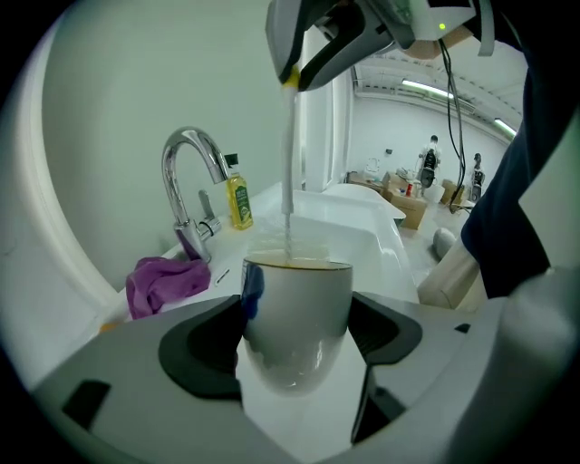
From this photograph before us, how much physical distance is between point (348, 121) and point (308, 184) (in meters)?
2.306

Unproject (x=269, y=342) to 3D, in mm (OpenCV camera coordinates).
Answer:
(-12, 61, 61)

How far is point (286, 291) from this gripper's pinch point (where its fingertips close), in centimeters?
5.6

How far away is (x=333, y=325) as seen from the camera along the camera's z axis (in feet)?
0.212

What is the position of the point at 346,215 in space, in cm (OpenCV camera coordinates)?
(20.1, -5.2, 48.4)

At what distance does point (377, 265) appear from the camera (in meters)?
0.300

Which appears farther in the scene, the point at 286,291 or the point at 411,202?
the point at 411,202

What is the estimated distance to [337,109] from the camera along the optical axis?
1669mm

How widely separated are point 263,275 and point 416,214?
8.029 feet

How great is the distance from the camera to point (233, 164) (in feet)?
0.988

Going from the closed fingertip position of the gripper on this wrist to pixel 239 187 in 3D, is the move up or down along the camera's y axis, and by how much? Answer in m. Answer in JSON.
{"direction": "up", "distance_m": 0.161}

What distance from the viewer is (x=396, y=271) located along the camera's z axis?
25.6cm

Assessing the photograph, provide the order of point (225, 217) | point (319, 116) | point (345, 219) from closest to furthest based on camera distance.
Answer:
point (225, 217) < point (345, 219) < point (319, 116)

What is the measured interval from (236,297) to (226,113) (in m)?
0.633

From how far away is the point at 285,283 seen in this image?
0.202 ft

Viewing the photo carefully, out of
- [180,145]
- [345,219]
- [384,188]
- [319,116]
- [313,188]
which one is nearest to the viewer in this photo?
[180,145]

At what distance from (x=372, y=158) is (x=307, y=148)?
3.305 metres

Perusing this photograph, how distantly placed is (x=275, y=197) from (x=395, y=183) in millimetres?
2223

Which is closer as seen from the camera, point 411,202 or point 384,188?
point 411,202

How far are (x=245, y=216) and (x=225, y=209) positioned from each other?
0.394 ft

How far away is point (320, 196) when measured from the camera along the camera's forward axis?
23.46 inches

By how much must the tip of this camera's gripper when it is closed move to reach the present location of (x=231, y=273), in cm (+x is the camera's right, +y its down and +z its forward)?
(-14.8, 4.9, 18.7)

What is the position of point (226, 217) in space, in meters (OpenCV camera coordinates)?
(-0.192, -0.033, 0.379)

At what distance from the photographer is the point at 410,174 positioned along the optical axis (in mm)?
1702

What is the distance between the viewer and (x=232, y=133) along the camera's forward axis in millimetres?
466

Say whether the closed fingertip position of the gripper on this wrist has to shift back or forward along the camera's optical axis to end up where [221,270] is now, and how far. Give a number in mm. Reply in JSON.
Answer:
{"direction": "forward", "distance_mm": 172}

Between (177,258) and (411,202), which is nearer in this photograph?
(177,258)
